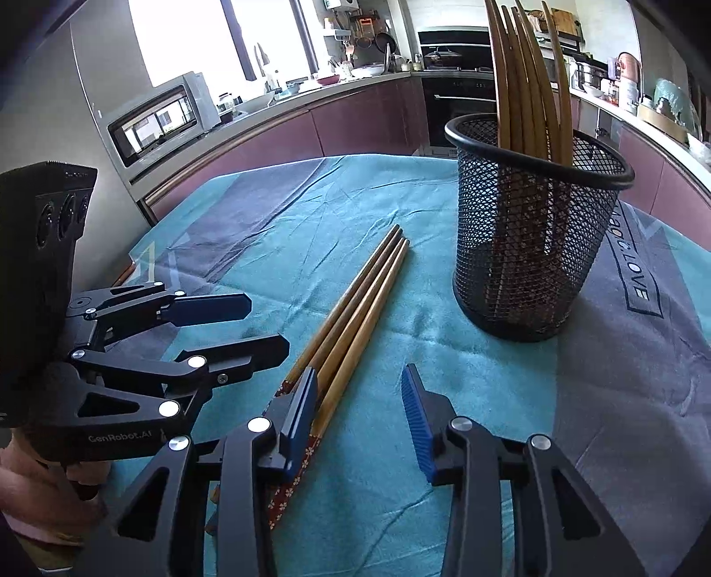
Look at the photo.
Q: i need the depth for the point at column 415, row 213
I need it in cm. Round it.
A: 22 centimetres.
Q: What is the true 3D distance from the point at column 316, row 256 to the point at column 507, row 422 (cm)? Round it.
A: 17 centimetres.
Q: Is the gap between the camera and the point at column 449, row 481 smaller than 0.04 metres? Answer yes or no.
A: No.
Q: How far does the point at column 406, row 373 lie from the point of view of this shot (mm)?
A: 111 millimetres.
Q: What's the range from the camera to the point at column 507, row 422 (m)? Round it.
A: 0.10 metres.
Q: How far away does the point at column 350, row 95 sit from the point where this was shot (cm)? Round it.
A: 103 centimetres.
